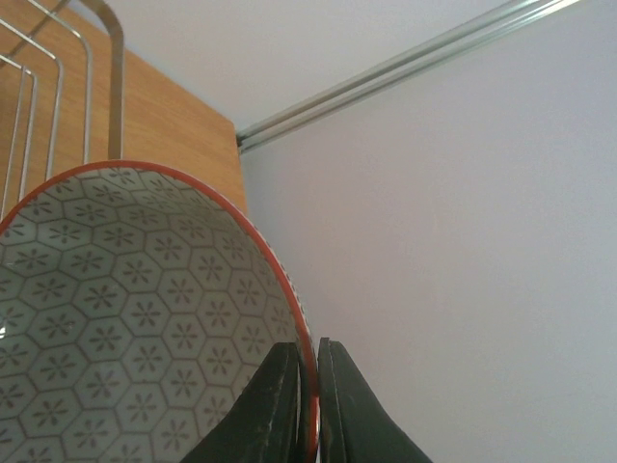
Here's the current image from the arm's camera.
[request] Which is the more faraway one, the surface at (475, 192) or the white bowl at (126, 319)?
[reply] the surface at (475, 192)
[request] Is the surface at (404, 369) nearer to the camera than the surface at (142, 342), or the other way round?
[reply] the surface at (142, 342)
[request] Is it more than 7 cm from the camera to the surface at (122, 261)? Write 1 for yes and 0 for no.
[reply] 1
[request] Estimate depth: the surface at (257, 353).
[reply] 12.9 cm
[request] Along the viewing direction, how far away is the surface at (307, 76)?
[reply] 58.0 cm
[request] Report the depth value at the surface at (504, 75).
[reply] 52.1 cm
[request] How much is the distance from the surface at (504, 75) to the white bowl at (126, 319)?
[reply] 56.7 cm
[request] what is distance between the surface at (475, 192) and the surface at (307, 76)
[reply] 30.1 cm
